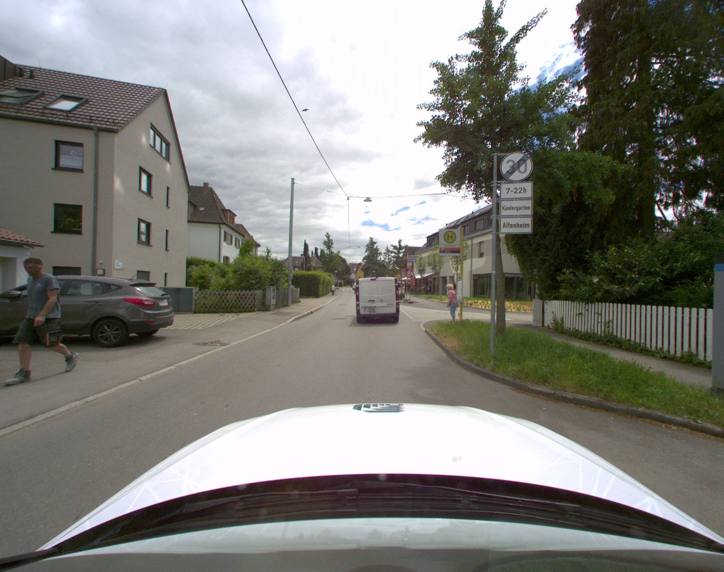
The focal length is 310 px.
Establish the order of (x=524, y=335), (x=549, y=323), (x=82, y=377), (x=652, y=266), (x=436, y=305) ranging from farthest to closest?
(x=436, y=305) > (x=549, y=323) > (x=652, y=266) > (x=524, y=335) > (x=82, y=377)

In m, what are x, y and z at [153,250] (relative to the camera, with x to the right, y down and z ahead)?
(-12.26, -2.08, 18.77)

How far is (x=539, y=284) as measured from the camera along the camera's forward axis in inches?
473

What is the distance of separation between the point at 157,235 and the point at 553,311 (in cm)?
2131

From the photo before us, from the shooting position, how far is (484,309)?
24472mm

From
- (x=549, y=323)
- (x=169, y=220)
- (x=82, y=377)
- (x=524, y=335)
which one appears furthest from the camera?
(x=169, y=220)

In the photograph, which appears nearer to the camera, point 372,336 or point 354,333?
point 372,336

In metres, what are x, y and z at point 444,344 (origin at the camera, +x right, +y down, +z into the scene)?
(2.00, 1.39, 7.35)

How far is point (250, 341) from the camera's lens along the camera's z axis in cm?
922

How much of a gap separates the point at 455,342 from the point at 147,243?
1862 cm

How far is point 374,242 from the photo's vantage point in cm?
7699

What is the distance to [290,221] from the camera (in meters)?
20.9

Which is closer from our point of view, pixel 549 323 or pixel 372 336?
pixel 372 336

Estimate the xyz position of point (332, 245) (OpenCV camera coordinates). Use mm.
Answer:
(-7242, -9697, 76381)

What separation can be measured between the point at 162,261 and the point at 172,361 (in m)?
16.4

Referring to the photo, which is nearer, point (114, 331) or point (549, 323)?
point (114, 331)

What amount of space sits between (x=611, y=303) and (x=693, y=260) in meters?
2.22

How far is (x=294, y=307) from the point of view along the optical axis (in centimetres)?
2084

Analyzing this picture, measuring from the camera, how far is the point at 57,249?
14.3 m

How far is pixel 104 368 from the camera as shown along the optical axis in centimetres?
593

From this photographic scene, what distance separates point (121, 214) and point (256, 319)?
28.1 feet

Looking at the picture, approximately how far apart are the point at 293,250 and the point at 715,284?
19.5 m

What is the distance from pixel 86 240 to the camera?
14487 mm
